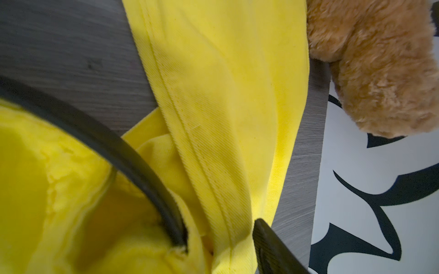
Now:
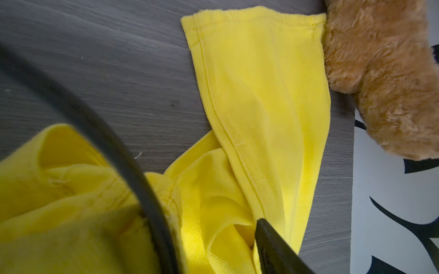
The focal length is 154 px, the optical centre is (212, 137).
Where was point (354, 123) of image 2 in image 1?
[328, 97]
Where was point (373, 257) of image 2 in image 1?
[330, 224]
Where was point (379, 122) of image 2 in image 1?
[359, 95]
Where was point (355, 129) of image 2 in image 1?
[328, 104]
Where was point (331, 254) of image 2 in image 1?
[297, 229]
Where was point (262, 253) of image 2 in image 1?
on the gripper
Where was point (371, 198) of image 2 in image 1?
[334, 171]
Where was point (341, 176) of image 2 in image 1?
[312, 154]
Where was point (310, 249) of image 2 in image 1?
[278, 229]
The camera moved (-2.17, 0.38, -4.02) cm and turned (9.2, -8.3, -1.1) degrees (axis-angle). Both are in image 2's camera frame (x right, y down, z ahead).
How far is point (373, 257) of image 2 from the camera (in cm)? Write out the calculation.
Match in image 1: (330, 224)
Lens distortion: small, but non-square pixels can throw off triangulation
Depth ≈ 25.9 cm
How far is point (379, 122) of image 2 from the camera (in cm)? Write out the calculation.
Match in image 1: (359, 95)
Lens distortion: small
Without the rotation = (359, 95) rotated by (-9.2, 8.3, 1.1) degrees = (403, 119)
Disparity in x = 403 − 379 = 24 px
Pixels from centre = 403 − 212 = 191 px
Depth = (focal length × move right − pixels from centre × move ahead) / disparity = (154 × (-2.17) − 191 × (-4.02)) / 24 = (-334.18 − (-767.82)) / 24 = 433.64 / 24 = 18.1 cm
